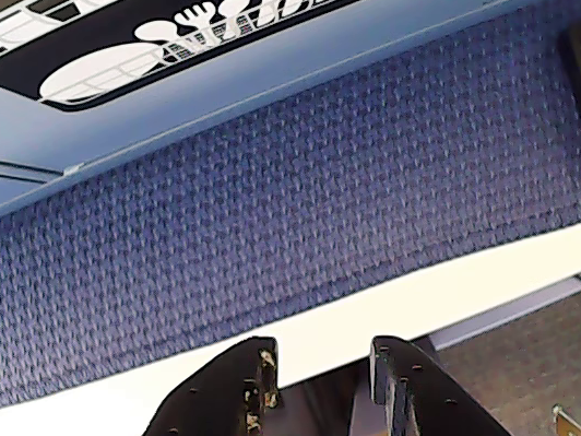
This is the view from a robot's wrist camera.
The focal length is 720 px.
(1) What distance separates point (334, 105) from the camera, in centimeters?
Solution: 33.1
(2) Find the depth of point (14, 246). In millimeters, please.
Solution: 352
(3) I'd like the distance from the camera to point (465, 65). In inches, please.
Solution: 12.7
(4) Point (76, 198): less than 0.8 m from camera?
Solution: yes
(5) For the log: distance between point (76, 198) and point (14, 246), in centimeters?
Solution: 4.2
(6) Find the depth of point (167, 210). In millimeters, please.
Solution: 342
